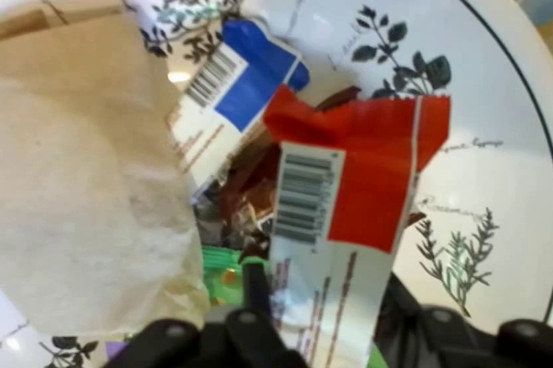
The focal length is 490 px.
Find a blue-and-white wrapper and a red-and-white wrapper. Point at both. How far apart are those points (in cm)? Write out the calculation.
Blue-and-white wrapper: pixel (228, 86), depth ≈ 22.5 cm
Red-and-white wrapper: pixel (334, 191), depth ≈ 14.1 cm
Gap across the image ≈ 6.5 cm
Depth gap = 22.5 − 14.1 = 8.4 cm
Straight-line distance = √(gap across the image² + depth gap²) = √(6.5² + 8.4²) = 10.6 cm
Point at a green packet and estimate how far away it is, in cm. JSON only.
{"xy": [223, 276], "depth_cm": 26.6}
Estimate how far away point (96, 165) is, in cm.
22.5
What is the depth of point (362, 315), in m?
0.151
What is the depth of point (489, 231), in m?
0.233
